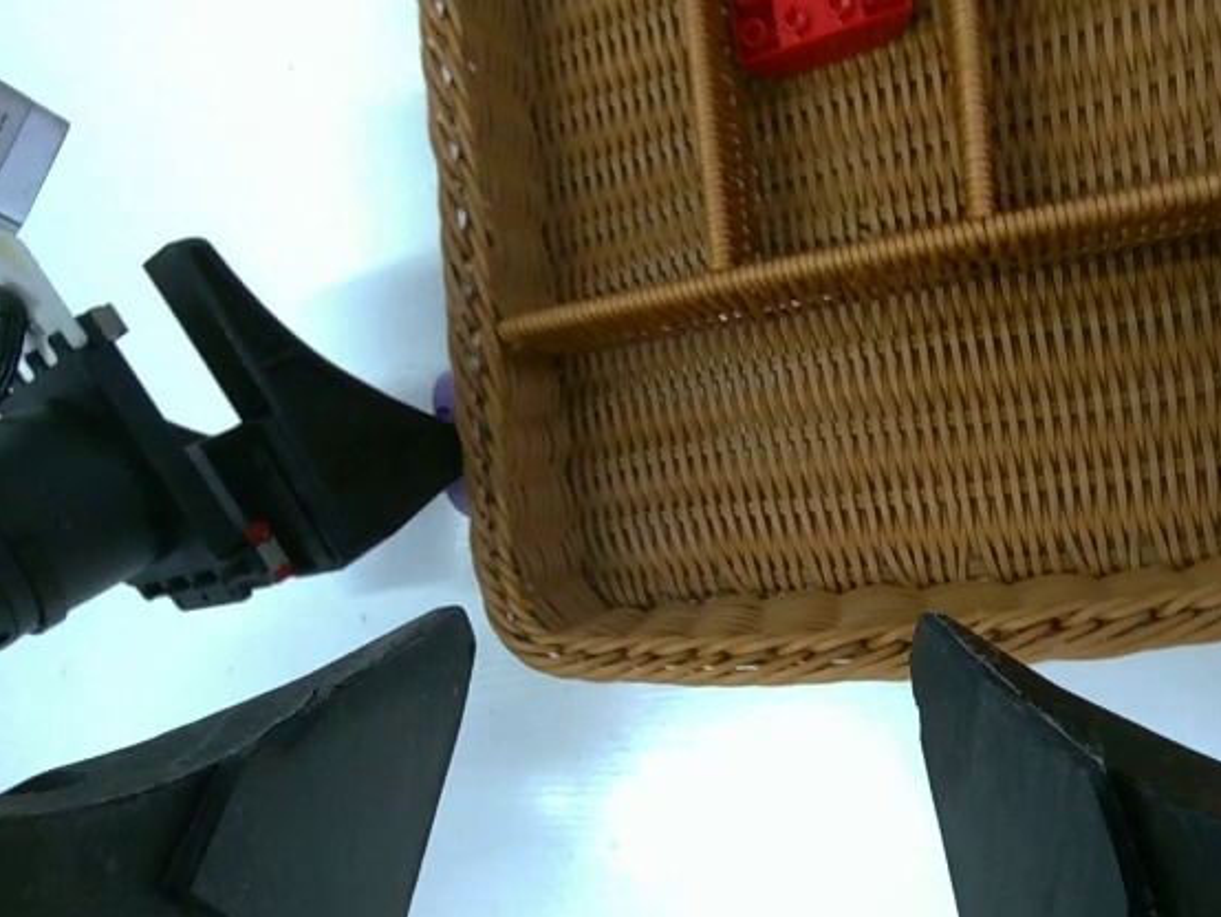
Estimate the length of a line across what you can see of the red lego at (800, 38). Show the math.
Real span ≈ 5.8 cm
Edge pixels: (735, 38), (893, 38)
Apparent span = 893 - 735 = 158 px
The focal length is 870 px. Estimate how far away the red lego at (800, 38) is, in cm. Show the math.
Distance = focal length * real span / apparent span = 870 * 5.8 / 158 = 31.9 cm
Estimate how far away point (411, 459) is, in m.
0.299
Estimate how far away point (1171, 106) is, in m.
0.291
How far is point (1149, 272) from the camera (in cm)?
29.3
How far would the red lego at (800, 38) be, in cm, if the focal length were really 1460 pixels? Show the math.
Distance = focal length * real span / apparent span = 1460 * 5.8 / 158 = 53.6 cm
